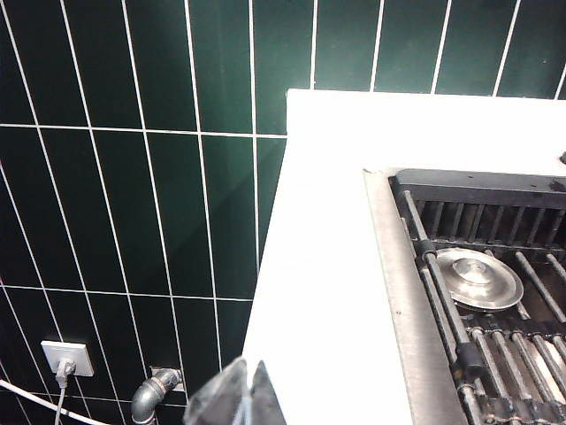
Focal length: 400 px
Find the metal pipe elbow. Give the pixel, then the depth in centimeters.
(153, 396), 75.0 centimeters

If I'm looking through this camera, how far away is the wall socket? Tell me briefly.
80.1 centimeters, roughly.

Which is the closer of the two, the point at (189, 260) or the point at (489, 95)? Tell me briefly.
The point at (489, 95) is nearer.

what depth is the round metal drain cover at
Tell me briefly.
Maybe 36.1 centimeters.

